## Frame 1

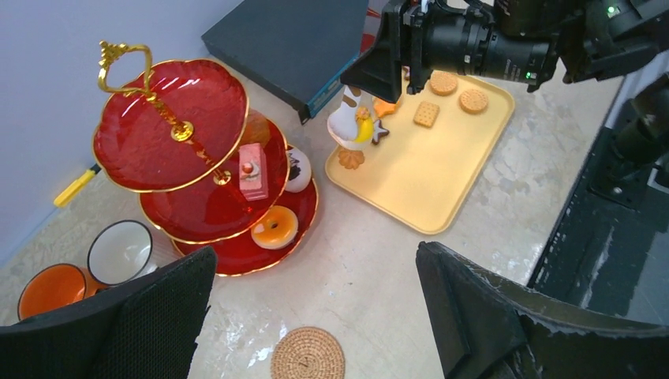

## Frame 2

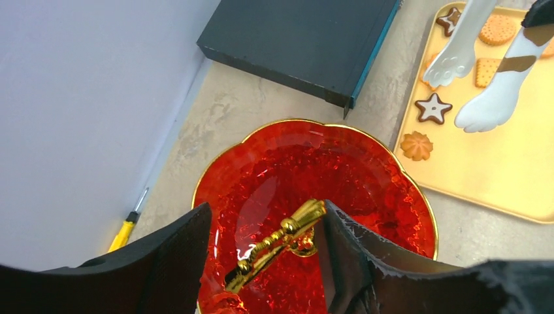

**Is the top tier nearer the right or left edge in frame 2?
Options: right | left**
right

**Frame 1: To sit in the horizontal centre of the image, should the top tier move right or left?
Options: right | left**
right

